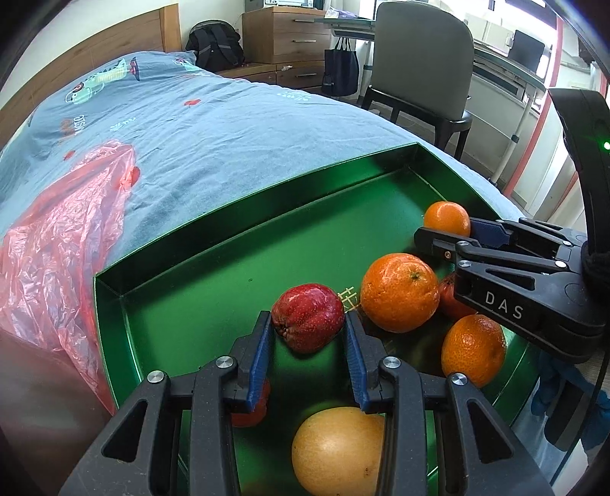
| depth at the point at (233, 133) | 26.3 centimeters |
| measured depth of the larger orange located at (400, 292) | 10.6 centimeters |
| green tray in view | true |
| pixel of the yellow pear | (337, 450) |
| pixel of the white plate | no white plate in view |
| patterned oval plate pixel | not visible |
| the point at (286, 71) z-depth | 113.3 centimeters |
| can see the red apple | true |
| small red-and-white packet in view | false |
